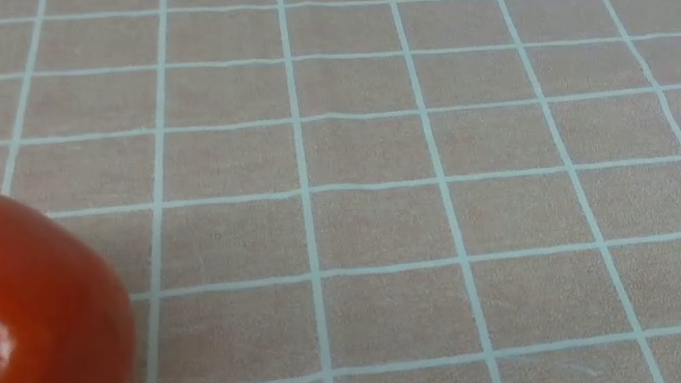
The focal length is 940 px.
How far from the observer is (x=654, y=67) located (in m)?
0.357

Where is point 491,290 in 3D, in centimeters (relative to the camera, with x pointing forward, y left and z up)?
(27.8, -4.5, -3.0)

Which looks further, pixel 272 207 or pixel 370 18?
pixel 370 18

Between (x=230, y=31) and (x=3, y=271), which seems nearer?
(x=3, y=271)

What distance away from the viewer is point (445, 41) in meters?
0.375

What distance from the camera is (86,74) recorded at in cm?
36.8

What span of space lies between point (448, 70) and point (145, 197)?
0.399 feet

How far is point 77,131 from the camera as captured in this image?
34.3 cm

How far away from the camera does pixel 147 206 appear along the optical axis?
12.33 inches

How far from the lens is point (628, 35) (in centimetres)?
37.4

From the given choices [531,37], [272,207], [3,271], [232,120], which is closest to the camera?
[3,271]

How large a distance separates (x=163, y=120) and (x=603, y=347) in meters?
0.175

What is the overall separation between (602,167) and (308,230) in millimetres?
103

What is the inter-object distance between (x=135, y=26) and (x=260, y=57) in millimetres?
53

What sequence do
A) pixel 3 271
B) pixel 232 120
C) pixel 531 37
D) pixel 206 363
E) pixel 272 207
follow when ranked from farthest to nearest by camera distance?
pixel 531 37 > pixel 232 120 > pixel 272 207 > pixel 206 363 > pixel 3 271

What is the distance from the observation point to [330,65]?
1.200 feet

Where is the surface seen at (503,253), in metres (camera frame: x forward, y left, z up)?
(0.289, -0.050, -0.019)

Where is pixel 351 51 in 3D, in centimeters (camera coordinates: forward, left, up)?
(37.2, -0.5, 5.4)

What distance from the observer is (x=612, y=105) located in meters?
0.341

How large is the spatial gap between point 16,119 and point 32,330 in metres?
0.166

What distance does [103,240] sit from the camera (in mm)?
303

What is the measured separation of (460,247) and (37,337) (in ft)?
0.440
